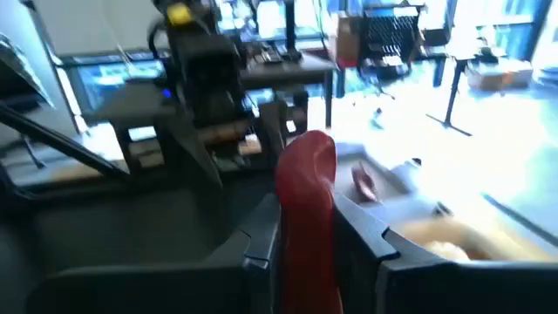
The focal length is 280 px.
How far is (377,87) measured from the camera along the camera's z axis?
3.751 m

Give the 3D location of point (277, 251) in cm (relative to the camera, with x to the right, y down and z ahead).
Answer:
(-0.1, 2.1, 6.4)

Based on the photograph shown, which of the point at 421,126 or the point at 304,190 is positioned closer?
the point at 304,190

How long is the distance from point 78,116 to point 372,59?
9.902ft

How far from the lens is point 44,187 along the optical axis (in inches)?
21.96

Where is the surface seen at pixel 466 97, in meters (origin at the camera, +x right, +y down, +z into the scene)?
(2.659, -0.884, 4.082)

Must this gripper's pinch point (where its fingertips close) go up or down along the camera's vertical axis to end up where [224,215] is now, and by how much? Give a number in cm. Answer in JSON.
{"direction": "down", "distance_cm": 8.0}

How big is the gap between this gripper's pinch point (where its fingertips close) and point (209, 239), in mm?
367

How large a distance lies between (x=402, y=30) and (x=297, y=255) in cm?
257.7

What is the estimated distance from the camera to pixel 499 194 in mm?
1996

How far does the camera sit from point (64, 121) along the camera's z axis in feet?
9.166

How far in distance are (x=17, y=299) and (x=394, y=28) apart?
8.315 feet

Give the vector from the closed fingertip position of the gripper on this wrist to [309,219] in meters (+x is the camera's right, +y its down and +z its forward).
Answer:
(-0.002, 0.001, -0.019)

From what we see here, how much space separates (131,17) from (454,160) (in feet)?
10.739

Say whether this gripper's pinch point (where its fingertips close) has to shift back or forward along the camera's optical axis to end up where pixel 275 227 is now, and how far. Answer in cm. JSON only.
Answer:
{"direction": "back", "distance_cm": 3.3}

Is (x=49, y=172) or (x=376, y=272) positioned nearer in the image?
(x=376, y=272)

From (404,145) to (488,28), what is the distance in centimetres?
314.4

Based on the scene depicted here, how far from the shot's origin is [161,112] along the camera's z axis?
854 mm

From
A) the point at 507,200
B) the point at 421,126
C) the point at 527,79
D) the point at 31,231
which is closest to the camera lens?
the point at 31,231

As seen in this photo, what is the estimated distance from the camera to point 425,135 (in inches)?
118.44

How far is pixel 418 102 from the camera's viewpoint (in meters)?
3.876

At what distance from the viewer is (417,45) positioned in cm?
232.4

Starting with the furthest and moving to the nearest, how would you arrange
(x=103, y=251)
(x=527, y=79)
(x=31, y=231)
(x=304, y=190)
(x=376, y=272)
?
(x=527, y=79)
(x=31, y=231)
(x=103, y=251)
(x=304, y=190)
(x=376, y=272)

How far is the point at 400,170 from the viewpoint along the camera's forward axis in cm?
53.2

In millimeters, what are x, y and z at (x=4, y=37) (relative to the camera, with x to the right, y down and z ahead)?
(-2294, -988, 2320)

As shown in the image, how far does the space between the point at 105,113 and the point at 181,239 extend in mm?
621
